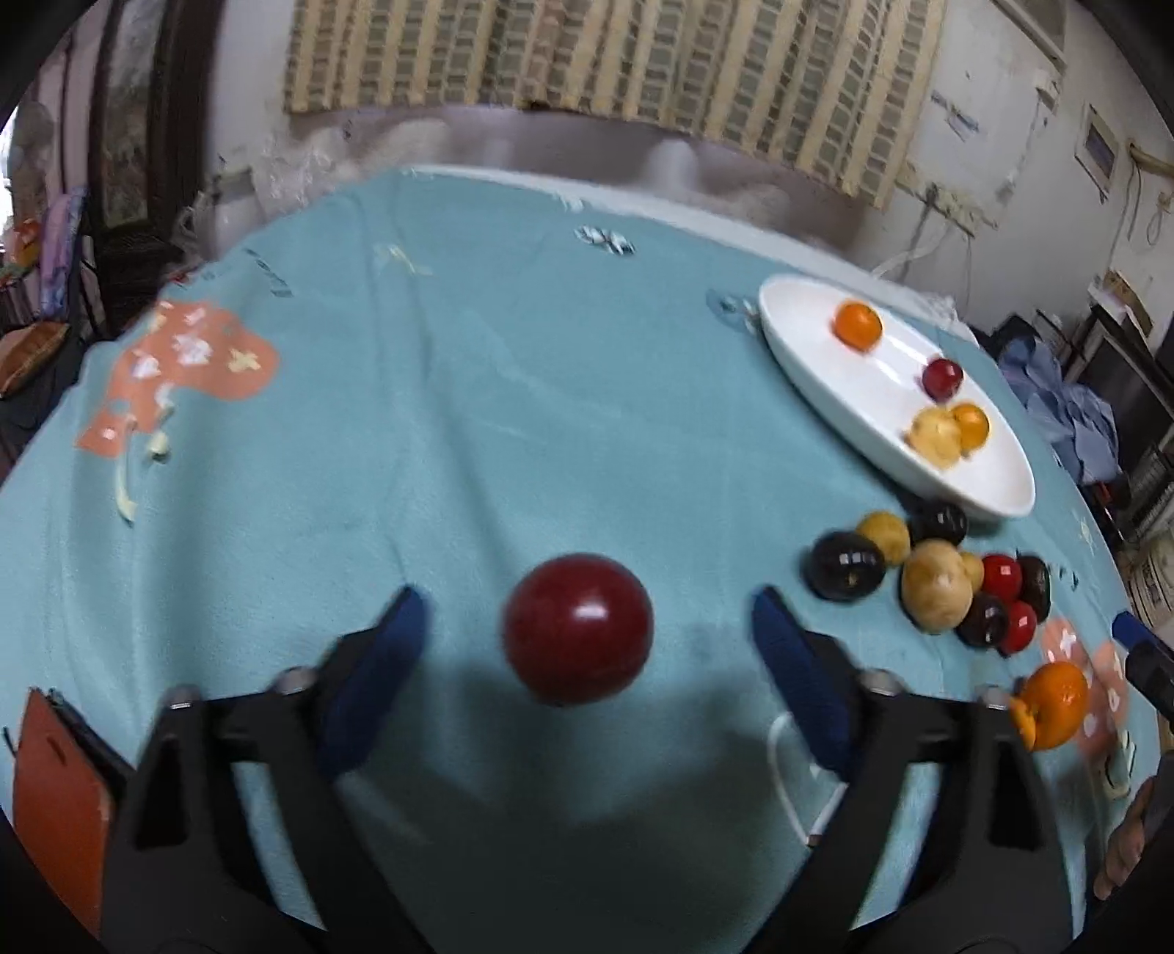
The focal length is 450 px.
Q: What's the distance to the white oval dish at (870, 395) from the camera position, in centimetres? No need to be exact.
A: 27 centimetres or so.
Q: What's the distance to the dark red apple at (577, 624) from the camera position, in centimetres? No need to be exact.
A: 10 centimetres or so.
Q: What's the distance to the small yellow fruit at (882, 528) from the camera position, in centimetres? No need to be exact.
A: 16 centimetres or so.
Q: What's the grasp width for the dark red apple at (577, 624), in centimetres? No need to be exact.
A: Roughly 4 centimetres.
